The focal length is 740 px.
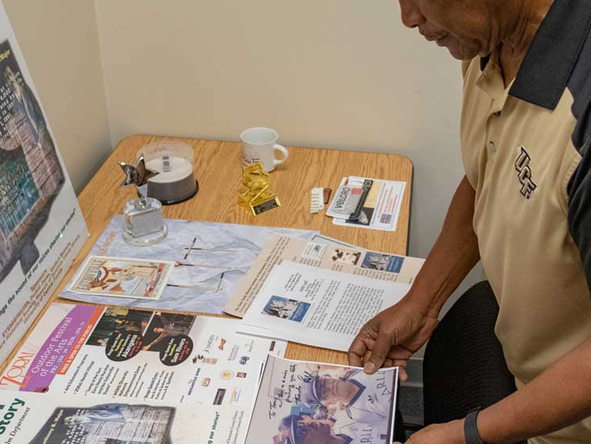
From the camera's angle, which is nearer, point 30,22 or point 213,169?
point 30,22

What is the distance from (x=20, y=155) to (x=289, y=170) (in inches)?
28.5

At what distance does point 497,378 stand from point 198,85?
44.5 inches

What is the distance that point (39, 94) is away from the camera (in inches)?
60.1

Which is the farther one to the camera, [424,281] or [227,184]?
[227,184]

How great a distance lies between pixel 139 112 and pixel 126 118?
1.6 inches

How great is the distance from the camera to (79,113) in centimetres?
178

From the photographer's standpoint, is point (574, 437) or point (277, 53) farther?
point (277, 53)

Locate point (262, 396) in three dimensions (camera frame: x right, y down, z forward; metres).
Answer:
(-0.05, 0.27, 1.12)

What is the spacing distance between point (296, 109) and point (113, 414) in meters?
1.06

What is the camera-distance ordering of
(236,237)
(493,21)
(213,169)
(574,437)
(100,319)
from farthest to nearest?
(213,169)
(236,237)
(100,319)
(574,437)
(493,21)

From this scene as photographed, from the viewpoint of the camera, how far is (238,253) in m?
1.51

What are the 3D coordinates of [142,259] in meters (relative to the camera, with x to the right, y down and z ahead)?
(-0.31, 0.08, 1.48)

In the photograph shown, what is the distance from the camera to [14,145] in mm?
1288

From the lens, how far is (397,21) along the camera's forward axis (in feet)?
5.81

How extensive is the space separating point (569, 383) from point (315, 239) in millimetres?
739

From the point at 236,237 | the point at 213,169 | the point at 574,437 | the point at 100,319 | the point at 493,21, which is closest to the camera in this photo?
the point at 493,21

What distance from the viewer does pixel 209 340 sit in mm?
1250

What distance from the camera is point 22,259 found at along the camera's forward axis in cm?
128

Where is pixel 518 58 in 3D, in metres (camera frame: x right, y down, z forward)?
(0.28, -0.21, 0.96)

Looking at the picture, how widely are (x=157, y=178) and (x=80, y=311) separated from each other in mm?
460

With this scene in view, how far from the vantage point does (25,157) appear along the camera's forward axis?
51.8 inches

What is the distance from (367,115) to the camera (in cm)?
191
